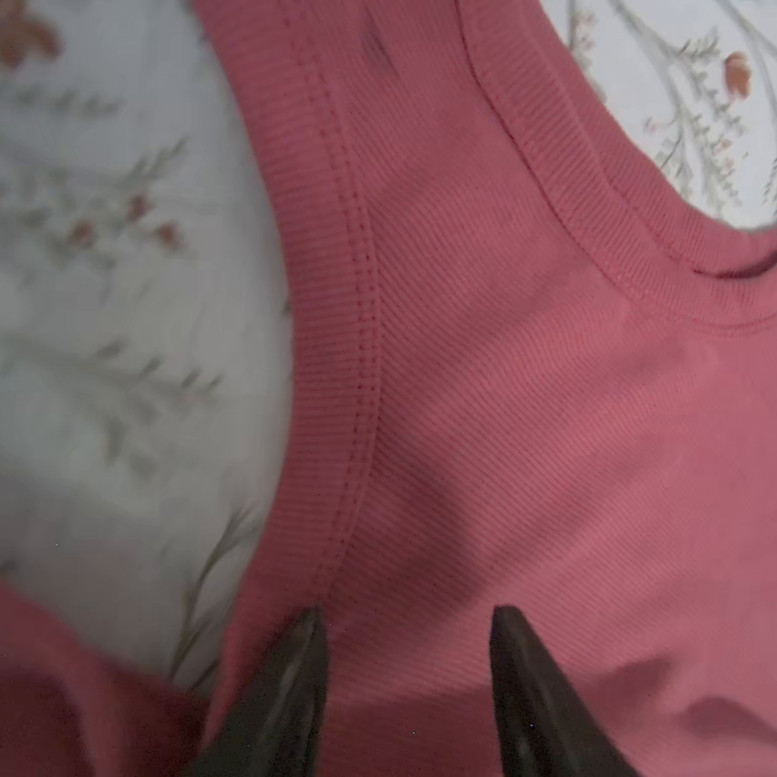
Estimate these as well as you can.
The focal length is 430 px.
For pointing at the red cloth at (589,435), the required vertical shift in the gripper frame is up.
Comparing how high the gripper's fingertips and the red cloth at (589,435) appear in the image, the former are lower.
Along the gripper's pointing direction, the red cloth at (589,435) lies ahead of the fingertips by 4.0cm.
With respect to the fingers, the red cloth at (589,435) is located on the right.
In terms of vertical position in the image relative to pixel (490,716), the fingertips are further up.
